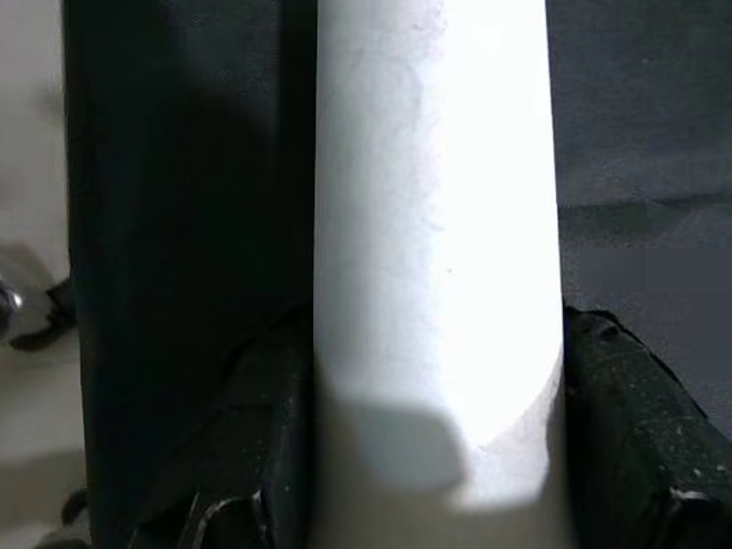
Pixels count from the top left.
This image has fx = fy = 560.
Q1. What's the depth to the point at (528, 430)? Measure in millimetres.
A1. I'd estimate 73 mm.

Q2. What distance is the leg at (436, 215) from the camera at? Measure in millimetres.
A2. That's 74 mm.

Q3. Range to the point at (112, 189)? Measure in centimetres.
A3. Somewhere near 12.2 cm.

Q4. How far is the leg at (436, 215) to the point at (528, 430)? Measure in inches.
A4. They're about 1.2 in apart.

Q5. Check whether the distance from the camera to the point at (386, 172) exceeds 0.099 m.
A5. No.

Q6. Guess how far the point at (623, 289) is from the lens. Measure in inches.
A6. 4.6 in from the camera.

